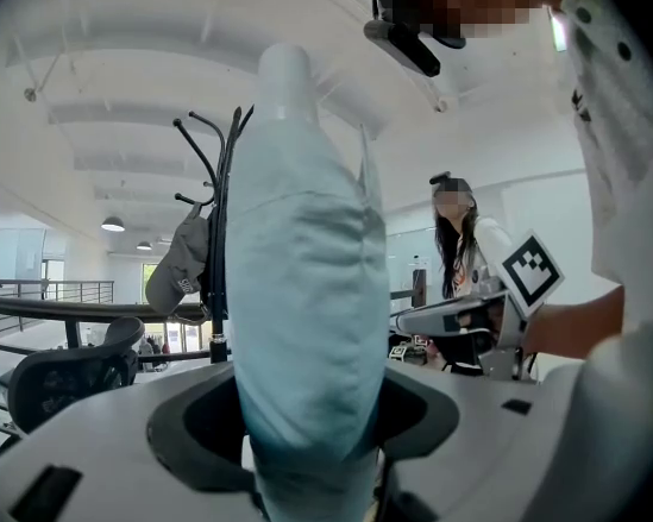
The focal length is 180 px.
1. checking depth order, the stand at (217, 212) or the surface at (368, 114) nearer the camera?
the stand at (217, 212)
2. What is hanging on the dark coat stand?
A grey cap is hanging on the coat stand.
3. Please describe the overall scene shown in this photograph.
The photograph shows a bright indoor space with a high white ceiling, viewed from close behind a large object covered in pale blue fabric. A dark coat stand and a mesh-backed chair are on the left, and a person with long dark hair is on the right. A black-and-white square marker is also visible on the right.
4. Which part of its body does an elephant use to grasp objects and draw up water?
An elephant uses its trunk to grasp objects and draw up water.
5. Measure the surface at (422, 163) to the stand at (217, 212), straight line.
2.89 meters
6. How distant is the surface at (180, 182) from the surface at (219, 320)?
4.81 meters
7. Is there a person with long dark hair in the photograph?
Yes, there is.
